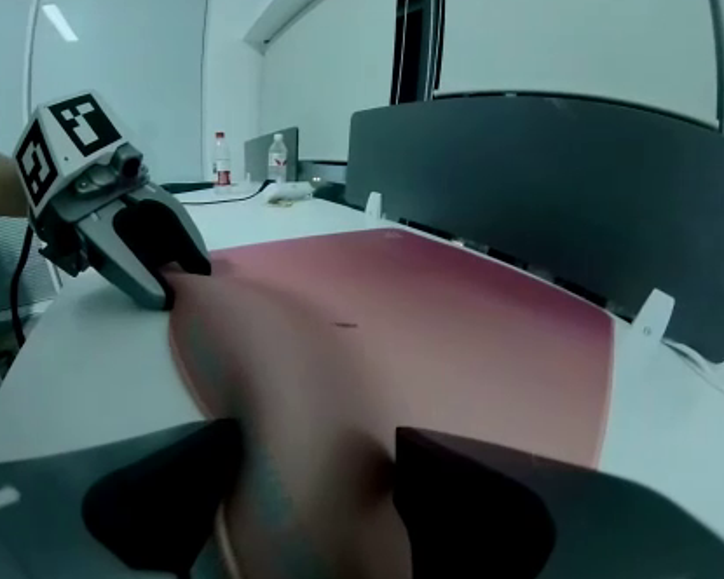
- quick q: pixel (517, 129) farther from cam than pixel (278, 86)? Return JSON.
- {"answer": false}
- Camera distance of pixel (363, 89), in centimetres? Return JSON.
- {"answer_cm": 81.8}
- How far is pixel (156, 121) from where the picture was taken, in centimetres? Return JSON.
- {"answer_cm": 116.8}
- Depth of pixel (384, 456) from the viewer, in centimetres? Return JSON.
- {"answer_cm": 9.8}
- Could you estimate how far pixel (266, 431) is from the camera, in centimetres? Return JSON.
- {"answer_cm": 10.3}
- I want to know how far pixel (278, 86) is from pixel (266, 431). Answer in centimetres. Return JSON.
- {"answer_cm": 174.4}
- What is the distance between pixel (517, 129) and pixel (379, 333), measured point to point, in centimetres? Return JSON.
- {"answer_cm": 37.2}
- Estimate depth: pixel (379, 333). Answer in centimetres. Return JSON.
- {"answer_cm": 18.8}
